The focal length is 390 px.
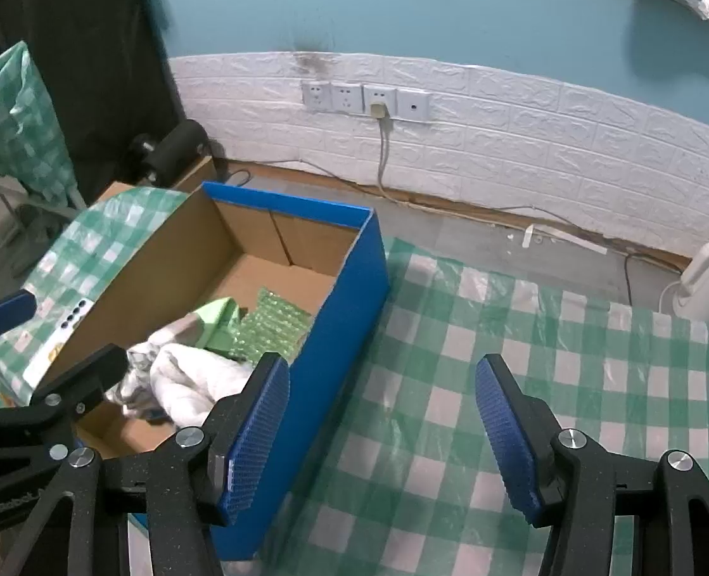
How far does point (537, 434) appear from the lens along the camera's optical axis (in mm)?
79

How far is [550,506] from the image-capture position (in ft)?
0.207

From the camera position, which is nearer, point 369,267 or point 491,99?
point 369,267

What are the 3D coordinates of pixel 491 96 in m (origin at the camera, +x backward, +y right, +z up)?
(-0.734, 0.293, 0.413)

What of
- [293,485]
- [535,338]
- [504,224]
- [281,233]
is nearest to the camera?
[293,485]

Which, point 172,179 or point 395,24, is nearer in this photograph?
point 395,24

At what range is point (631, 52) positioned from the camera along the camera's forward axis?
0.505m

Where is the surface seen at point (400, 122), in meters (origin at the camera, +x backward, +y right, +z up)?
(-0.888, 0.109, 0.401)

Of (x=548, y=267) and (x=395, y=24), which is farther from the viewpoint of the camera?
(x=548, y=267)

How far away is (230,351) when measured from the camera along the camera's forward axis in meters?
0.385

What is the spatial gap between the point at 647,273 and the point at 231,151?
1.322m

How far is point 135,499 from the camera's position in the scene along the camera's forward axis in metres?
0.067

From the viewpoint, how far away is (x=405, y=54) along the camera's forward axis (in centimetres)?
74.0

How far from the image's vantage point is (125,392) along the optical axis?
0.287 m

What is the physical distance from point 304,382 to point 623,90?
31.30 inches

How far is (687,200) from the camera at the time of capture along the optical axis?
665 mm

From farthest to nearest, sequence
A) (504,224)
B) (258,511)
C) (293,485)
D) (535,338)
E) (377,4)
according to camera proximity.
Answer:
(504,224) → (377,4) → (535,338) → (293,485) → (258,511)

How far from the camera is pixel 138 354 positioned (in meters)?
0.307

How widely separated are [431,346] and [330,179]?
85.4 cm

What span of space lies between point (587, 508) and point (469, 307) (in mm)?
359

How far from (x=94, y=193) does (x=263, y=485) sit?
3.514 ft

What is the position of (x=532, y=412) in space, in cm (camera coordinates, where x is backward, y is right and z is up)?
(-8.6, 4.3, -3.1)

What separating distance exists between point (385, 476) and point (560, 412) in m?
0.181
